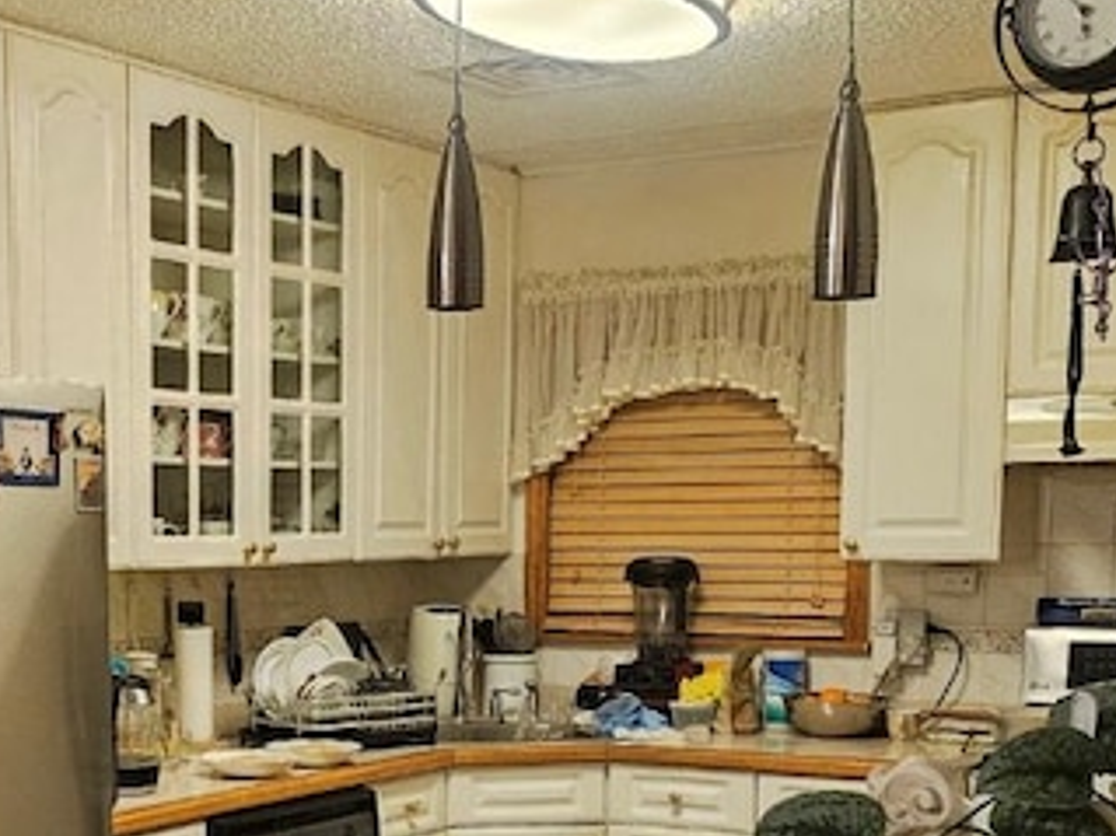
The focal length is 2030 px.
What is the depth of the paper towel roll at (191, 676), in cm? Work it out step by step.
Endpoints: (192, 604), (196, 749)
Physical size ≈ 34.6 cm
Size in the image = sqrt((196 - 192)^2 + (749 - 604)^2) = 145 px
Depth = focal length * physical size / size in the image = 2030 * 34.6 / 145 = 484.4 cm
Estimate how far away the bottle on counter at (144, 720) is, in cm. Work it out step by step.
Endpoints: (138, 651), (143, 789)
Physical size ≈ 32.0 cm
Size in the image = sqrt((143 - 138)^2 + (789 - 651)^2) = 138 px
Depth = focal length * physical size / size in the image = 2030 * 32.0 / 138 = 470.7 cm
